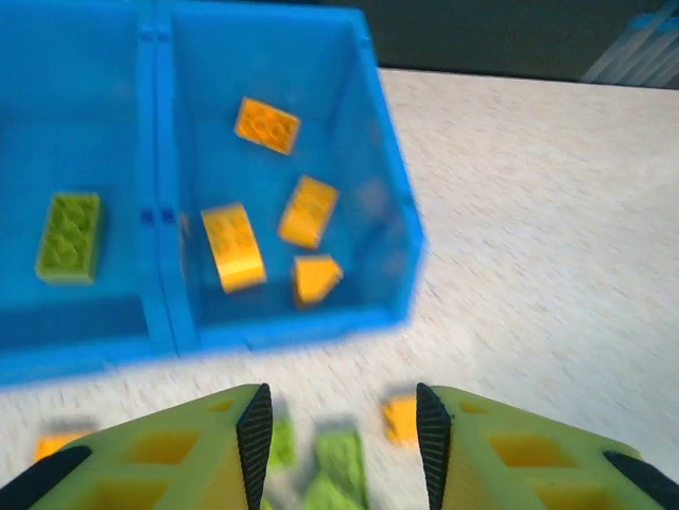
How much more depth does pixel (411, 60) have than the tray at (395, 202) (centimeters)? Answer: 20.0 cm
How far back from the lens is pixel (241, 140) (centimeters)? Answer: 37.9 cm
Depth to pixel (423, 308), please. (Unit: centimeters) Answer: 35.5 cm
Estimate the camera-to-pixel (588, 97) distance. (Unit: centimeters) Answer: 51.5 cm
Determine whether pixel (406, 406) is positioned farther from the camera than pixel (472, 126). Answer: no
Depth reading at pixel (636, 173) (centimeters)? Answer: 47.7 cm
